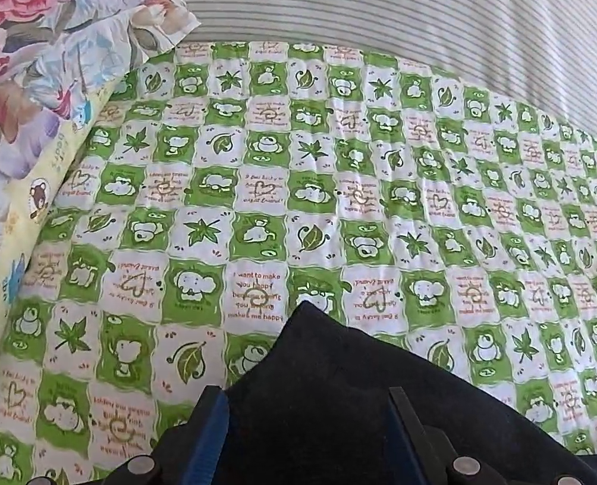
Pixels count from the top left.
how far away is the spot at pixel [555, 82] from the spot at pixel [380, 74]
[cm] Answer in a sentence.
The distance from the spot at pixel [380, 74] to the spot at pixel [555, 82] is 24.6 centimetres.
I'd like to know the distance between the spot at pixel [442, 152] and the spot at pixel [412, 6]. [cm] Answer in a sentence.
The straight-line distance between the spot at pixel [442, 152] and the spot at pixel [412, 6] is 18.6 centimetres.
How far is the spot at pixel [436, 116] located from the spot at pixel [578, 188] in cm? Answer in a sentence.
The vector from the spot at pixel [436, 116] to the spot at pixel [578, 188] has a length of 19.7 centimetres.
What's the distance from my viewpoint to the spot at pixel [200, 56] in cm? Answer in a sentence.
The distance from the camera to the spot at pixel [200, 56] comes out to 36.6 centimetres.
depth of the spot at pixel [412, 6]
[cm] Answer in a sentence.
In camera coordinates, the spot at pixel [412, 6] has a depth of 35.2 centimetres.
What's the depth to the spot at pixel [442, 152] in cm? Answer in a sentence.
The depth of the spot at pixel [442, 152] is 35.2 centimetres.
What depth would a depth sensor at the camera report for the spot at pixel [380, 74] in cm? Answer in a sentence.
The scene depth at the spot at pixel [380, 74] is 36.8 centimetres.
Estimate how far from the lens the spot at pixel [555, 82] is. [cm] Answer in a sentence.
The spot at pixel [555, 82] appears at a camera distance of 36.7 centimetres.
